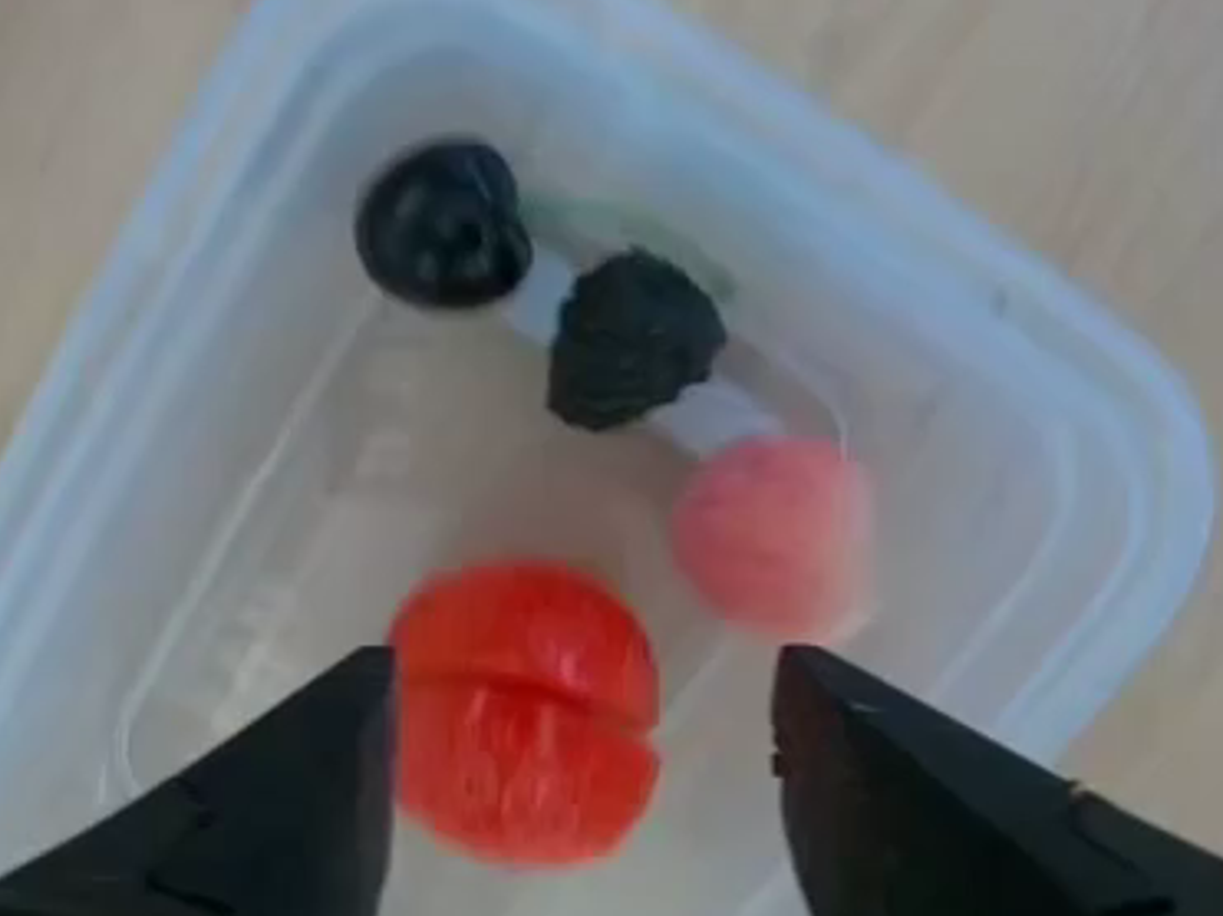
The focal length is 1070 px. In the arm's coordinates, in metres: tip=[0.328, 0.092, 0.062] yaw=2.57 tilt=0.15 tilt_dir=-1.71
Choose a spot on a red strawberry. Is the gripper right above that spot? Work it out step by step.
Red strawberry: at (525, 710)
Going straight down, the gripper lands at: (563, 584)
Gap right in the picture ≈ -0.006 m
Gap up in the picture ≈ -0.015 m
Picture right, in the arm's axes = (cos(yaw), sin(yaw)) = (cos(2.57), sin(2.57)) = (-0.841, 0.541)
Picture up, in the arm's axes = (-sin(yaw), cos(yaw)) = (-0.541, -0.841)
Move = gap right * picture right + gap up * picture up = -0.006 * (-0.841, 0.541) + (-0.015) * (-0.541, -0.841) = (0.013, 0.009) m
New position = tip + move = (0.328, 0.092) + (0.013, 0.009) = (0.341, 0.101) m
Length of the move = sqrt(0.013^2 + 0.009^2) = 0.016 m
Lined up (within 0.02 m)? 0.016 < 0.02, so yes
